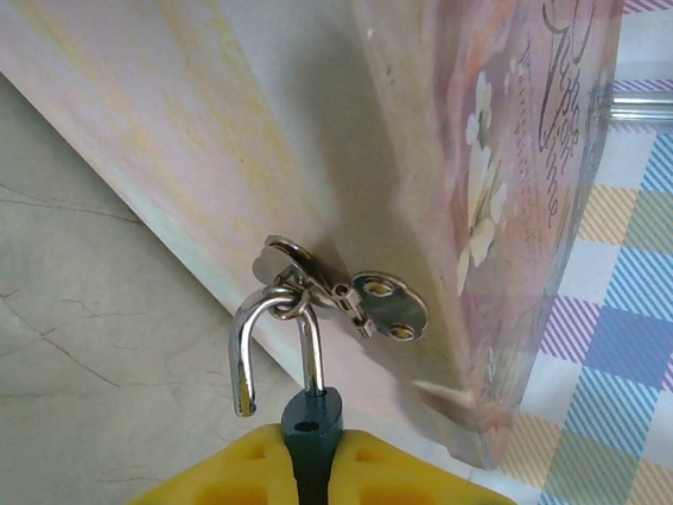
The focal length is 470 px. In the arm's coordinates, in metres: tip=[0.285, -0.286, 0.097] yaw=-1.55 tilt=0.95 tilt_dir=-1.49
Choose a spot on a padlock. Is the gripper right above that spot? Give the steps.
Padlock: at (312, 423)
Where the gripper would land: (97, 345)
Error right in the image ≈ -0.004 m
Error up in the image ≈ 0.012 m (measured parallel to the ground, though from here the point appears below the landing spot)
Image right, in the arm's axes = (cos(yaw), sin(yaw)) = (cos(-1.55), sin(-1.55)) = (0.021, -1.000)
Image up, in the arm's axes = (-sin(yaw), cos(yaw)) = (1.000, 0.021)
Move = error right * image right + error up * image up = -0.004 * (0.021, -1.000) + 0.012 * (1.000, 0.021) = (0.012, 0.004) m
Goal = tip + move = (0.285, -0.286) + (0.012, 0.004) = (0.297, -0.282) m
Length of the move = sqrt(0.012^2 + 0.004^2) = 0.013 m
Lined up (within 0.02 m)? 0.013 < 0.02, so yes
